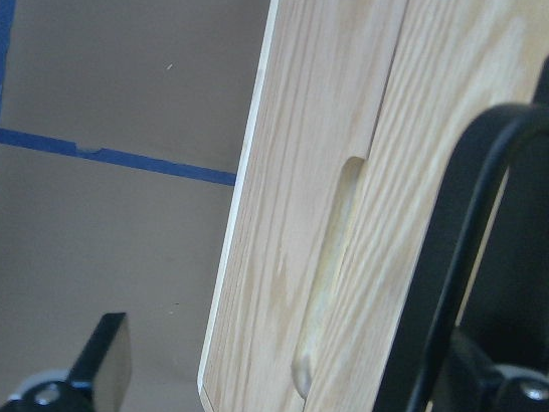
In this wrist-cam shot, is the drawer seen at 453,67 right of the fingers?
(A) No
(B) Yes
(B) Yes
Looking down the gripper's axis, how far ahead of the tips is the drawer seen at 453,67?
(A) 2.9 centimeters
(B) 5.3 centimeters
(A) 2.9 centimeters
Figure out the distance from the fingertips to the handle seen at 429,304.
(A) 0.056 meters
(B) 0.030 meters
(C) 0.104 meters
(A) 0.056 meters
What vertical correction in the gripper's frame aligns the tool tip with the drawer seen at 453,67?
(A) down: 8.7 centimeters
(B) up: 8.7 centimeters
(B) up: 8.7 centimeters
